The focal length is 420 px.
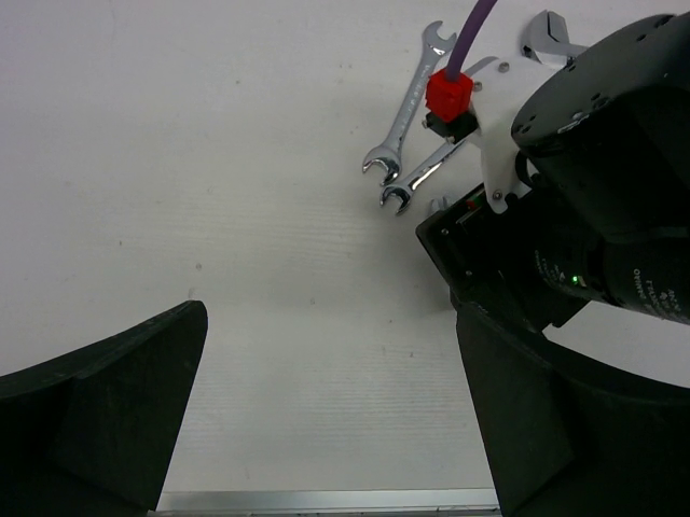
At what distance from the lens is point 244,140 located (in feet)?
1.106

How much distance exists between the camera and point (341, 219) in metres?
0.342

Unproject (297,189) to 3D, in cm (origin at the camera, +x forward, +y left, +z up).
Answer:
(33.9, 4.1, 6.1)

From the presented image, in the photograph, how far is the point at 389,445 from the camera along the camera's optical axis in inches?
13.08

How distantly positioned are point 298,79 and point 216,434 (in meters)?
0.290

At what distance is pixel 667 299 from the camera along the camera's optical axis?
15.9 centimetres

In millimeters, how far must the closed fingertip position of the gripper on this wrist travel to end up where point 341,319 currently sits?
188

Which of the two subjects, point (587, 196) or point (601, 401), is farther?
point (587, 196)

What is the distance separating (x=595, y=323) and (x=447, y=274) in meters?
0.203

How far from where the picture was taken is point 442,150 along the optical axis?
14.03 inches

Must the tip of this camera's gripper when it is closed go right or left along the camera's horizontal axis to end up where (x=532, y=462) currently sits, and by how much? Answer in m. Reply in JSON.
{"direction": "right", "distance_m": 0.046}

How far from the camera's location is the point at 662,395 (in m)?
0.064

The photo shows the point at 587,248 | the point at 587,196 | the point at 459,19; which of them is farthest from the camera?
the point at 459,19

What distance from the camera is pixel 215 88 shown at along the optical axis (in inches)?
13.30

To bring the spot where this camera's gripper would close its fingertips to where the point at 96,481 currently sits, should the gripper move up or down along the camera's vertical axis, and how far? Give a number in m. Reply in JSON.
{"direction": "down", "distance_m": 0.029}

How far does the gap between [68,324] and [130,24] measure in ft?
0.792

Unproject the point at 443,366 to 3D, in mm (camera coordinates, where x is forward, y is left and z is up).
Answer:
(343, -78, -84)

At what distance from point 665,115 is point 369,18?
30.8 centimetres

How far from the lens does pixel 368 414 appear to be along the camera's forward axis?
332 mm

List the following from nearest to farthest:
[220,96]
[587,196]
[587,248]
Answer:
[587,196] < [587,248] < [220,96]

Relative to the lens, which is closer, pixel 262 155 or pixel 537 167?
pixel 537 167

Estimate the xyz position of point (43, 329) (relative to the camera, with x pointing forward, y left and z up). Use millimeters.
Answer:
(307, 224, -48)

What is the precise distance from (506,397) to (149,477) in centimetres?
9.4

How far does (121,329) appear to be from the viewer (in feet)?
1.030

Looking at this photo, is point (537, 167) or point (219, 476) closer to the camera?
point (537, 167)

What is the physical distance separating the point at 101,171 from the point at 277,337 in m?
0.186

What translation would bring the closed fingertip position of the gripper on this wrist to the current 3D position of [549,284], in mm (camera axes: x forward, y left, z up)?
(80, -117, 5)
